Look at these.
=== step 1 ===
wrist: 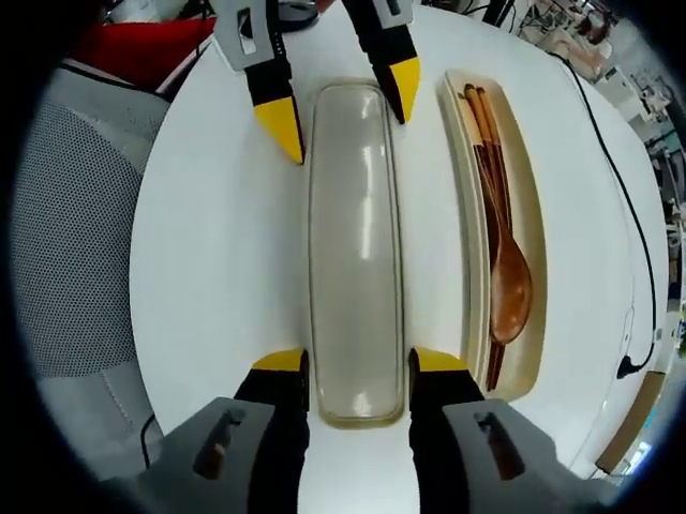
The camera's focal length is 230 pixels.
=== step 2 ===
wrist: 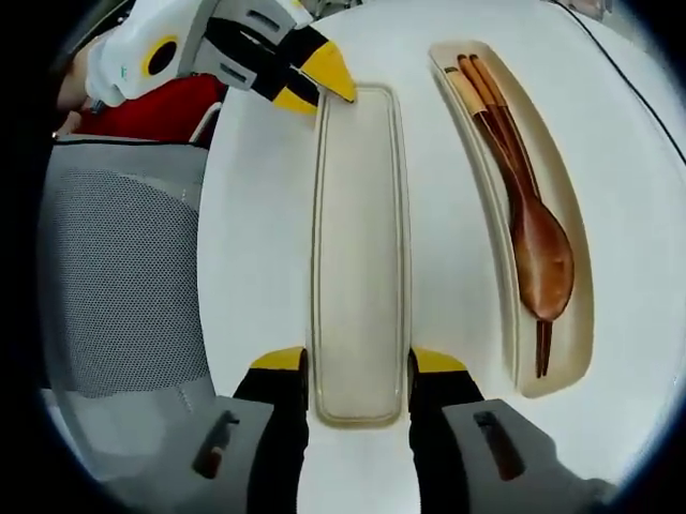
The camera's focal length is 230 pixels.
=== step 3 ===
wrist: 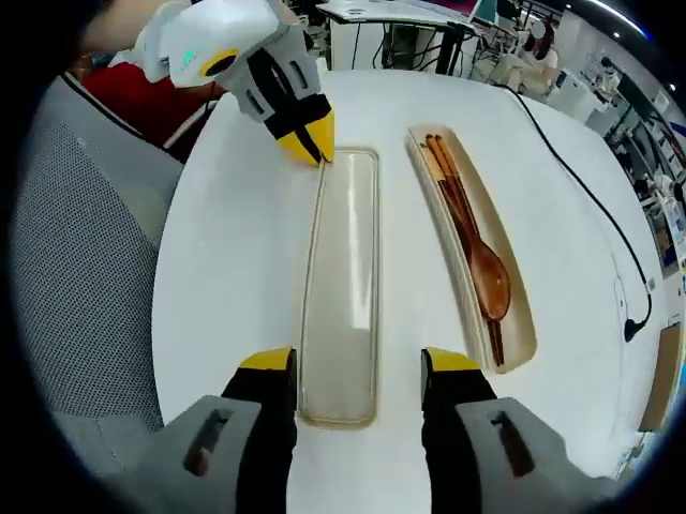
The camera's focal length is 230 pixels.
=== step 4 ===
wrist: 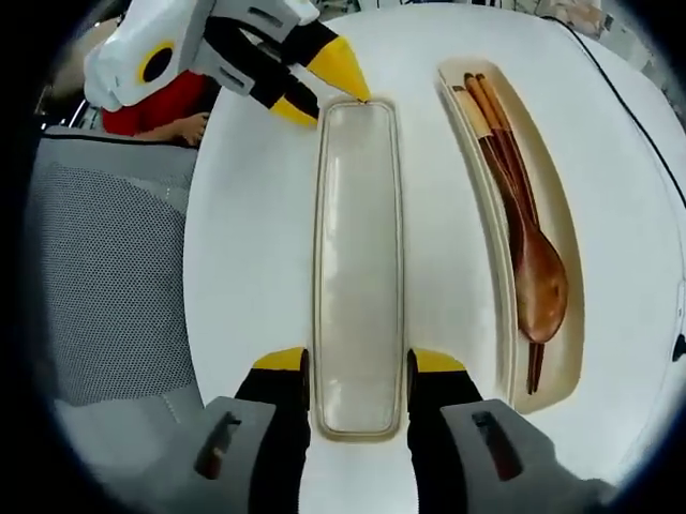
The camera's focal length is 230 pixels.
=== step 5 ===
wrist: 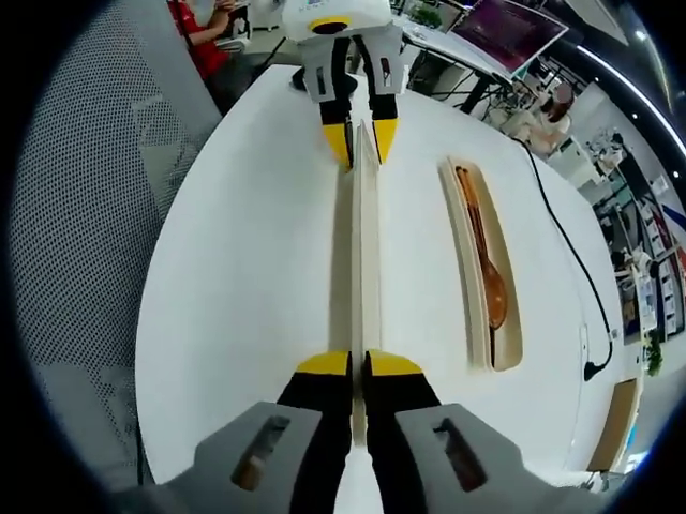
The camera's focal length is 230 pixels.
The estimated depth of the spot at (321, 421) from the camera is 5.2 cm.
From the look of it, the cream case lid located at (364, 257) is 13.6 cm from the camera.
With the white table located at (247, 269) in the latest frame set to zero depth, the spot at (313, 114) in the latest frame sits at 9.1 cm.
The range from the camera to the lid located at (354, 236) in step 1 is 12.5 cm.
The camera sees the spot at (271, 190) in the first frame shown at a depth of 13.2 cm.
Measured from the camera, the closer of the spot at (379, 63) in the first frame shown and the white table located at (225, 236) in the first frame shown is the spot at (379, 63) in the first frame shown.
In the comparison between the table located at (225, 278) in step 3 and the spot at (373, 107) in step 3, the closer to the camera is the table located at (225, 278) in step 3.
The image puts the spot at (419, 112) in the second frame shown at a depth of 13.2 cm.
